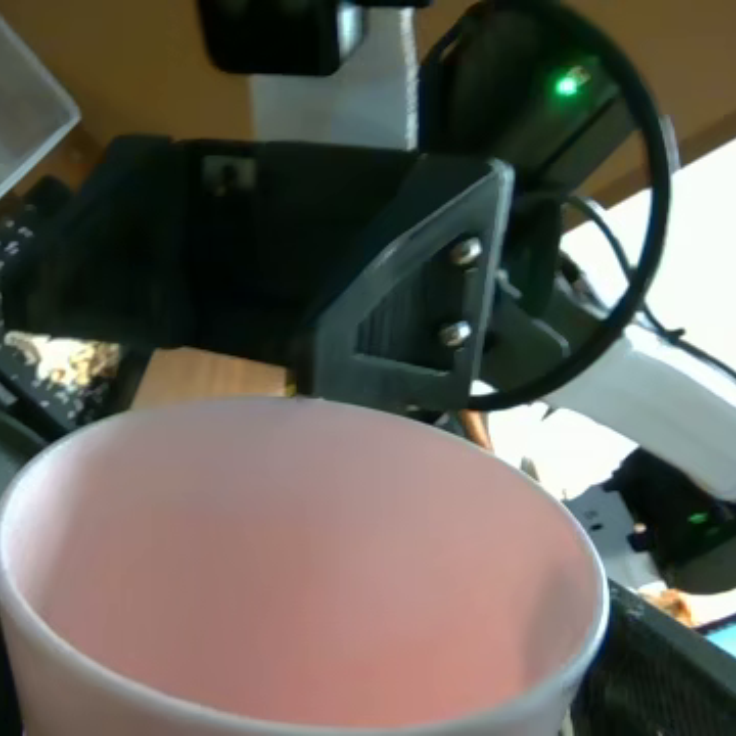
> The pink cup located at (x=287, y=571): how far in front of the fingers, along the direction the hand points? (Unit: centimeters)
2.0 centimeters
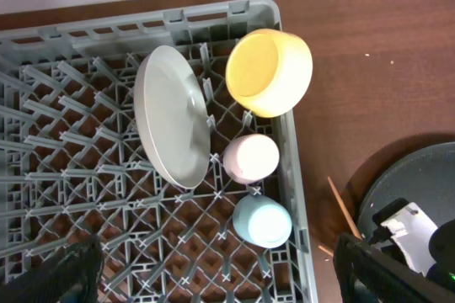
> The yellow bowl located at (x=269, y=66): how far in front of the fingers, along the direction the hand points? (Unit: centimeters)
27.3 centimeters
